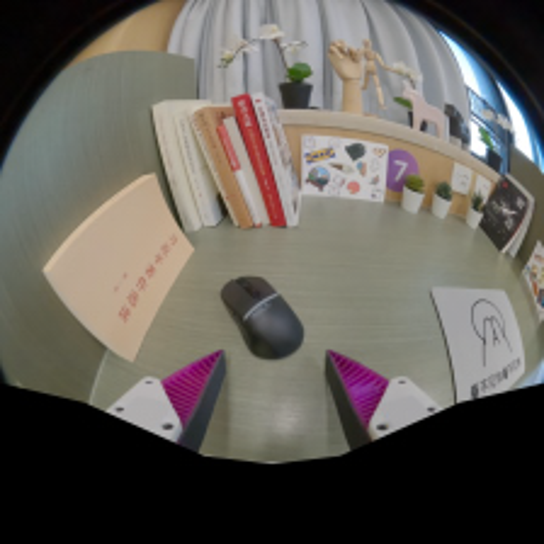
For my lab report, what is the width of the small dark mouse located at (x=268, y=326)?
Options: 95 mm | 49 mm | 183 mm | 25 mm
49 mm
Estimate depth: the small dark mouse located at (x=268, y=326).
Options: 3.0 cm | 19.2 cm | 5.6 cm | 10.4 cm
19.2 cm
